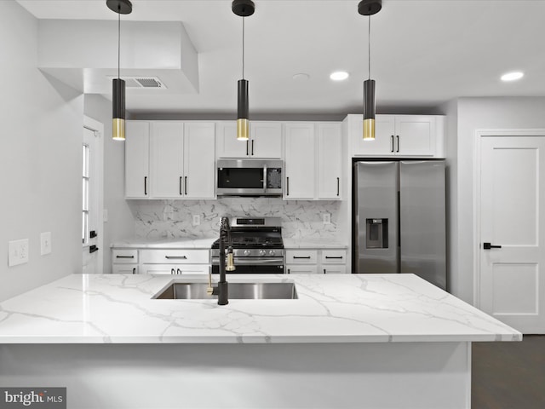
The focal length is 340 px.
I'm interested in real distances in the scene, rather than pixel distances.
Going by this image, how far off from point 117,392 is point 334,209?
3.32 meters

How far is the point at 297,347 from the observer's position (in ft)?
4.41

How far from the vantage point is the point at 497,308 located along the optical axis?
3.51m

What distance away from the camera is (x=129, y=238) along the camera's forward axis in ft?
13.3

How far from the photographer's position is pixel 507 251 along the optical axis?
3.50 metres

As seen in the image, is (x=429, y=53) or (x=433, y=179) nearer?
(x=429, y=53)

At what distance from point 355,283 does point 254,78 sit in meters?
1.97

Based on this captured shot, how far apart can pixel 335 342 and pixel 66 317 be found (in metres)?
1.05

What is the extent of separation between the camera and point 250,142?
154 inches

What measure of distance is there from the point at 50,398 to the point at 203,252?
236cm

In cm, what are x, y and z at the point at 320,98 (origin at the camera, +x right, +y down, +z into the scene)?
(50, -110, 357)

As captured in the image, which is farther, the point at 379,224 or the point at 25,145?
the point at 379,224

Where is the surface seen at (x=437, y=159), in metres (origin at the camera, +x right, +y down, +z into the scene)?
(1.77, -0.48, 3.70)

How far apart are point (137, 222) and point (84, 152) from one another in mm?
1287

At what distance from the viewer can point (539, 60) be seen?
261 centimetres

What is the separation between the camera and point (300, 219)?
14.1ft

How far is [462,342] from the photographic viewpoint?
1337 millimetres

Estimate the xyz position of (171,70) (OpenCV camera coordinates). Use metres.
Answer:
(-0.57, -0.76, 1.94)

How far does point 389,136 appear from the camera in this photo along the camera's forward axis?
12.1 ft

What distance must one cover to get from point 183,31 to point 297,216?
8.75 feet

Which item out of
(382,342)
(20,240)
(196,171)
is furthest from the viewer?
(196,171)

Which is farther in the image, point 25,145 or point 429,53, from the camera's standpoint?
point 429,53

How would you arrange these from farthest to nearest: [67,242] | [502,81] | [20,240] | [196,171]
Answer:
1. [196,171]
2. [502,81]
3. [67,242]
4. [20,240]
